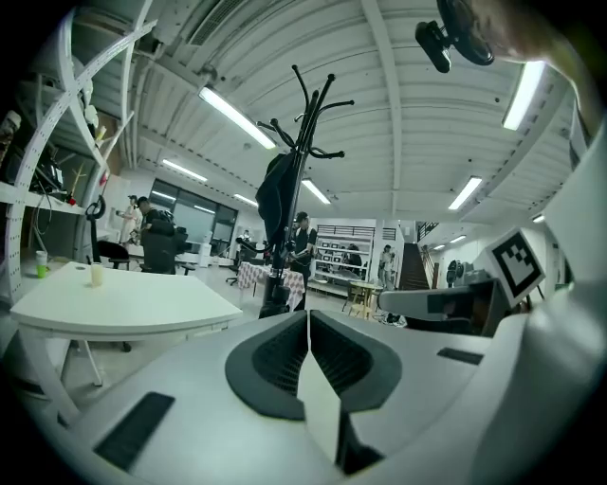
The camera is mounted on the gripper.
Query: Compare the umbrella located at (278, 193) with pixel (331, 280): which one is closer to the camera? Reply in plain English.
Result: The umbrella located at (278, 193) is nearer the lens.
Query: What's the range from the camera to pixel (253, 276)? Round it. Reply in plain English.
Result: About 1.8 meters.
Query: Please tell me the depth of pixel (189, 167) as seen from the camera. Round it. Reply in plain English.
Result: 2.8 meters, roughly.
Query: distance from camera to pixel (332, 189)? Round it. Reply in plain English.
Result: That's 3.4 meters.
